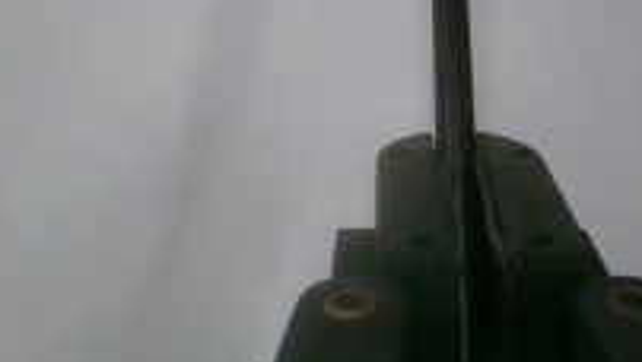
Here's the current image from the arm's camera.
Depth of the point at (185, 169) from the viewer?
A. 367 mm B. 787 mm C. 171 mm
C
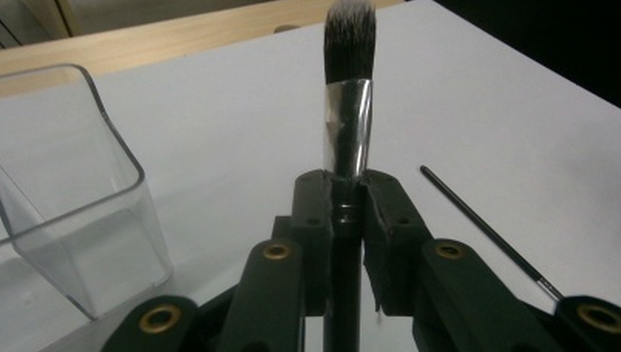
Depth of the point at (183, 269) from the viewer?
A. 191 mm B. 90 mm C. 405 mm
A
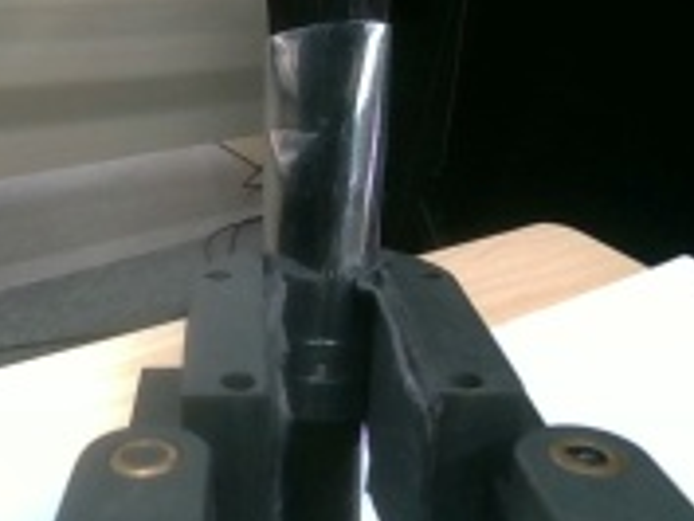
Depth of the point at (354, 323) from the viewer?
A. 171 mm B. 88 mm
B
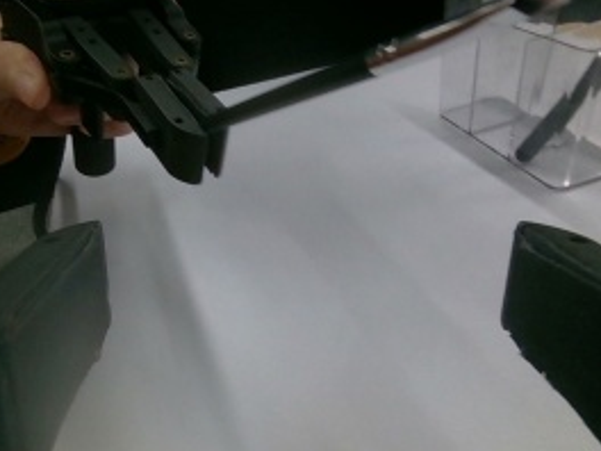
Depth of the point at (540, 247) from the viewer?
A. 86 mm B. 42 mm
A
